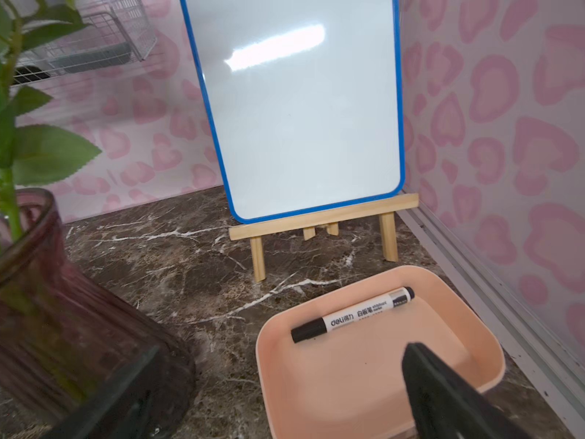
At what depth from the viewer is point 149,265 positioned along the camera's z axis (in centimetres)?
39.4

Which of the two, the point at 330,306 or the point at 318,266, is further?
the point at 318,266

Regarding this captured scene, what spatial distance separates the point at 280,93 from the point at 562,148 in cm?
29.1

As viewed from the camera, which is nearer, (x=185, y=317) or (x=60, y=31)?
(x=60, y=31)

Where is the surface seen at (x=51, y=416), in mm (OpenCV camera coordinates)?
(-166, 126, 159)

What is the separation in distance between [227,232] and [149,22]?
0.352m

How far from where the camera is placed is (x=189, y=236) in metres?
0.434

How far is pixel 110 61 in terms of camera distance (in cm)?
30.8

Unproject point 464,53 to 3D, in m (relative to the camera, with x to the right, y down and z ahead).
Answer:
(0.230, -0.208, 0.345)

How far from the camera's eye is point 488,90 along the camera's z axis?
32.4 centimetres

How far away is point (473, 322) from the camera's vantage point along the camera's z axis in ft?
0.761

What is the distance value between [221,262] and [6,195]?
0.856 ft

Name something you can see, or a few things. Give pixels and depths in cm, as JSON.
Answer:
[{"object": "pink tray", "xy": [348, 379], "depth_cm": 24.0}, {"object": "rose vase", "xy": [26, 304], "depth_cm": 12.0}, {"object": "black whiteboard marker", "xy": [352, 315], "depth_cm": 27.3}]

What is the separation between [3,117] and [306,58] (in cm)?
24.2

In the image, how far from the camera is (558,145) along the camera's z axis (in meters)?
0.265

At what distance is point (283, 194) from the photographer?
301mm

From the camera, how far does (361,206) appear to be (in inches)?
11.46

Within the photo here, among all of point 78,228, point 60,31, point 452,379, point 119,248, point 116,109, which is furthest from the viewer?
point 78,228
